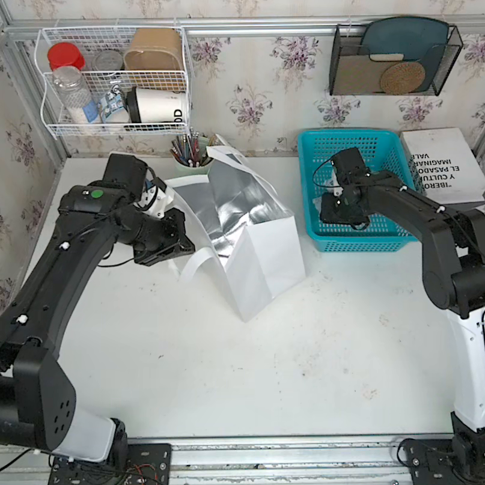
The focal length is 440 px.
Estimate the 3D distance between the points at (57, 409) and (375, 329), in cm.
65.2
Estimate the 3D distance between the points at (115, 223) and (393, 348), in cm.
62.6
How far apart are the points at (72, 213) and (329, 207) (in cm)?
57.7
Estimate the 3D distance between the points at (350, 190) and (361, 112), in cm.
43.9
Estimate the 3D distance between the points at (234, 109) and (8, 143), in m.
0.550
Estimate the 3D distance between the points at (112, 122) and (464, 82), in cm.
87.0
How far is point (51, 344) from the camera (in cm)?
44.5
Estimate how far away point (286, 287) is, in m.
0.951
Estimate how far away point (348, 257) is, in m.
1.009
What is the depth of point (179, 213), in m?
0.731
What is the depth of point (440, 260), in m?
0.599
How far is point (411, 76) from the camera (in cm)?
98.3
